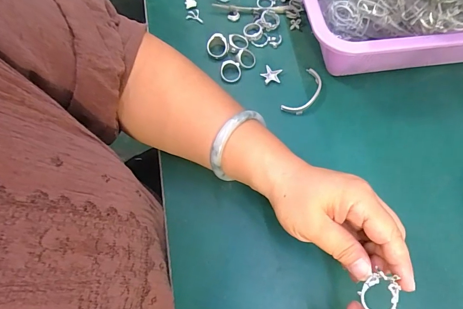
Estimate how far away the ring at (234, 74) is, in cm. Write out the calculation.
Edges: (230, 59), (230, 83)
Actual size ~ 2.8 cm
Apparent size = 83 - 59 = 24 px
Focal length ~ 320 px
Depth = focal length * actual size / apparent size = 320 * 2.8 / 24 = 37.3 cm
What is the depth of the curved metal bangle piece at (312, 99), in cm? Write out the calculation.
Edges: (315, 70), (287, 112)
Actual size ~ 5.8 cm
Apparent size = sqrt((315 - 287)**2 + (112 - 70)**2) = 50 px
Depth = focal length * actual size / apparent size = 320 * 5.8 / 50 = 37.1 cm
